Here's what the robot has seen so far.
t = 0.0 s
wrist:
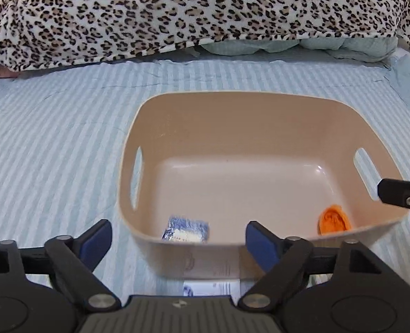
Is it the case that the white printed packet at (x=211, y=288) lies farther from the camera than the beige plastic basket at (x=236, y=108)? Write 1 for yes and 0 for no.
0
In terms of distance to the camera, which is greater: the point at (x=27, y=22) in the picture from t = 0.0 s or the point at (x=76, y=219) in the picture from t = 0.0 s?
The farther one is the point at (x=27, y=22) in the picture from t = 0.0 s.
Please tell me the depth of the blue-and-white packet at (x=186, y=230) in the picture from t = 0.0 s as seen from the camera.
I'd say 11.3 inches.
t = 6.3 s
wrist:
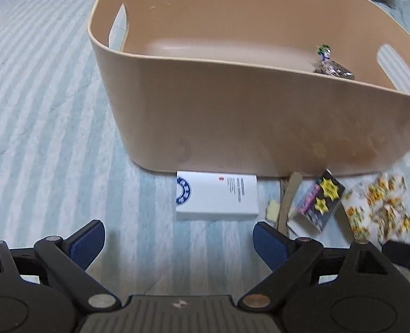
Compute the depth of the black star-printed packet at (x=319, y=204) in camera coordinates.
6.9 inches.
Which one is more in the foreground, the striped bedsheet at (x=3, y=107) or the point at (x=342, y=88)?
The point at (x=342, y=88) is the nearer one.
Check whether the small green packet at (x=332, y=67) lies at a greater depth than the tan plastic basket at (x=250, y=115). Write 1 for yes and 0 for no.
1
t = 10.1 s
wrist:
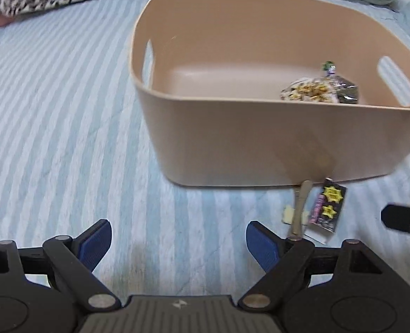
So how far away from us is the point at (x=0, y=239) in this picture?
The camera is 7.7 inches from the point at (x=0, y=239).
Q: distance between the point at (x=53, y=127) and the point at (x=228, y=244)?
About 9.3 inches apart.
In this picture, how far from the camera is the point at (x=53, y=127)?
Its depth is about 10.8 inches.
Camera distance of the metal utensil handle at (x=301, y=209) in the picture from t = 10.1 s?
Close to 8.6 inches.
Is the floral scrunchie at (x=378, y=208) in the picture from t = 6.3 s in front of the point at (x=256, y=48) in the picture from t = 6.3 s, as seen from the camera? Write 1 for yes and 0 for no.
1
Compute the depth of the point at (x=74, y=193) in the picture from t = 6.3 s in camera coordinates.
Depth: 7.2 inches.
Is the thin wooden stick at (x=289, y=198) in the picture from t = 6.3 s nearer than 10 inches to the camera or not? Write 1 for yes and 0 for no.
1
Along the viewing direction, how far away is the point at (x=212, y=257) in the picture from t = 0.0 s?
It's roughly 7.9 inches from the lens.
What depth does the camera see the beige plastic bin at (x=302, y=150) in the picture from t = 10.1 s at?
Roughly 7.2 inches.
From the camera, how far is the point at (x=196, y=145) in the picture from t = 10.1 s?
Looks like 7.0 inches.
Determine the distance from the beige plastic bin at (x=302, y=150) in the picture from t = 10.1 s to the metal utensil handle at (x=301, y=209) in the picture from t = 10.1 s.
It comes to 2.4 inches.
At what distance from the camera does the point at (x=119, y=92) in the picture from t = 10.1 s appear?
Estimated at 12.1 inches.
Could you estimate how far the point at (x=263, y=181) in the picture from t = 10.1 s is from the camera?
Around 8.8 inches.
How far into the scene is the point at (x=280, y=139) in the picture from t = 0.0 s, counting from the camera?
That's 14.5 inches.
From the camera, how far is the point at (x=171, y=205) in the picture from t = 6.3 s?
That's 7.5 inches.
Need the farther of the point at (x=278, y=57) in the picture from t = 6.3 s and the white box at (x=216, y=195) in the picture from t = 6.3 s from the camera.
My answer is the point at (x=278, y=57) in the picture from t = 6.3 s.
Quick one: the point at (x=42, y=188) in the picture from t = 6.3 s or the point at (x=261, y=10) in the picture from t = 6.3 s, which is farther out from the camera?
The more distant is the point at (x=261, y=10) in the picture from t = 6.3 s.
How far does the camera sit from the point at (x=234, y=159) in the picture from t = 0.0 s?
The depth is 15.2 inches.
